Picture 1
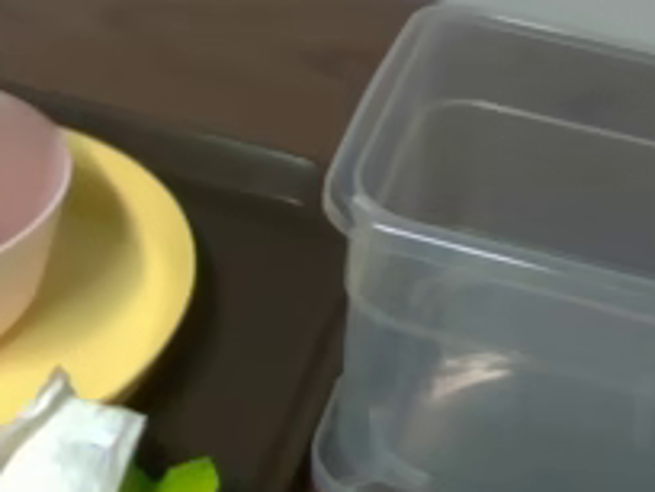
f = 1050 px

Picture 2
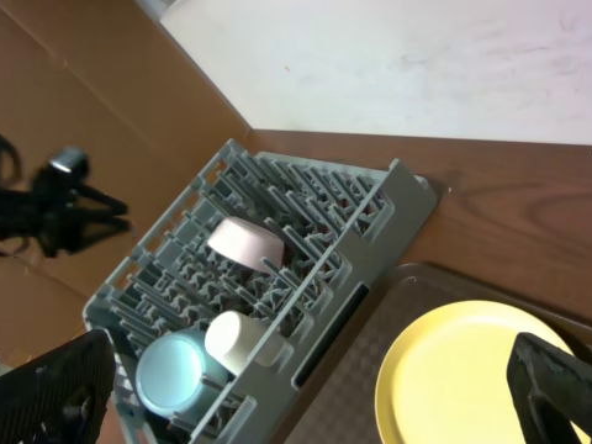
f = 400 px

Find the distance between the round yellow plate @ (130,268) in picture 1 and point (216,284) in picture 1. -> roughly 2.9 cm
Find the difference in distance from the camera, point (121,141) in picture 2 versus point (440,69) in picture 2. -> roughly 41.8 cm
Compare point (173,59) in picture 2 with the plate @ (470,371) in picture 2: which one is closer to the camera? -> the plate @ (470,371) in picture 2
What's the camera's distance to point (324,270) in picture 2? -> roughly 48.1 cm
